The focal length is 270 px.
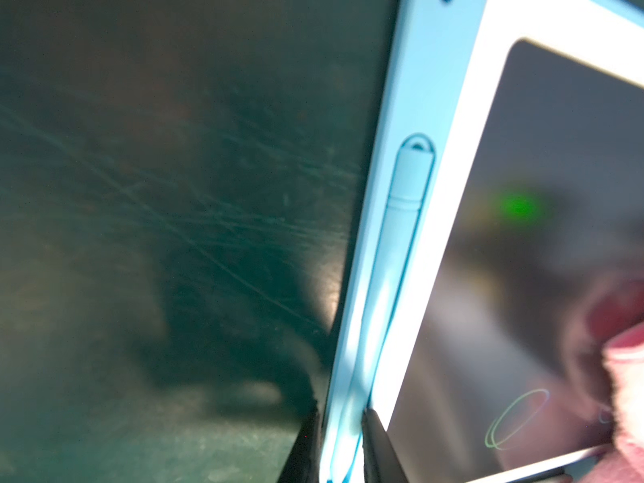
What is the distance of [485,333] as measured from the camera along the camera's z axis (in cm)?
9.2

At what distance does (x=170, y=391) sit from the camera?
7.9 cm

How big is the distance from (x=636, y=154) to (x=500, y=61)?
0.195 ft

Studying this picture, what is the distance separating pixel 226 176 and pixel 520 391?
14.4 centimetres

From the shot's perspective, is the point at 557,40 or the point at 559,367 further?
the point at 559,367

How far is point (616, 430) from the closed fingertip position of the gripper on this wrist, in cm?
20.5

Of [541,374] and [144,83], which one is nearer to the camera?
[144,83]

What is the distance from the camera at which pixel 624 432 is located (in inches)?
5.83

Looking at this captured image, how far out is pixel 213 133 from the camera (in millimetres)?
56

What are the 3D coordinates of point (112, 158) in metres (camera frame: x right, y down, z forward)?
(-0.040, -0.015, 0.055)

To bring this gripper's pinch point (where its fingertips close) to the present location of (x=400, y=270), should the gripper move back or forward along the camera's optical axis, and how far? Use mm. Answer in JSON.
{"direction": "back", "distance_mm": 23}

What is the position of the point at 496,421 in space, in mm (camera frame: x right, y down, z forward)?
(83, 79, 120)

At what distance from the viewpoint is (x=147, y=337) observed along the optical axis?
7.1 centimetres

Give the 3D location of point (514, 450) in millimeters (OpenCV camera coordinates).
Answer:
(105, 107, 137)

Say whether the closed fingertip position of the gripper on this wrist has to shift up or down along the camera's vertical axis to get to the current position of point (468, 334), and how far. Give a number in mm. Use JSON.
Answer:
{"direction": "up", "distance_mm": 21}

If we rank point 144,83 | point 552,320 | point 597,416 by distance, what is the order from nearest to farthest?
1. point 144,83
2. point 552,320
3. point 597,416

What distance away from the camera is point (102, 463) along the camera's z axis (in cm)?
8.4

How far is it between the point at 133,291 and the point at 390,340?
0.226ft

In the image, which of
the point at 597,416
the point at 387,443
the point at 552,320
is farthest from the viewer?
the point at 597,416

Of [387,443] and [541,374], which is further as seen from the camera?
[541,374]

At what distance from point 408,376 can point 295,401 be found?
0.039m

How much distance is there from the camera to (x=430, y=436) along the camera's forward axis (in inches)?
4.37

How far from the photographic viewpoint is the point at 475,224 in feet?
0.240

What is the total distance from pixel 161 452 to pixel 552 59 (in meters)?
0.148

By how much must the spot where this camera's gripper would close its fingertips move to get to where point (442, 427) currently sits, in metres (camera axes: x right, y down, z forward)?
(0.044, 0.022, 0.016)

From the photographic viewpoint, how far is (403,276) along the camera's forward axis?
7.3 cm

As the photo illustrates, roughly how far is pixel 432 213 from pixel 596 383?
150 millimetres
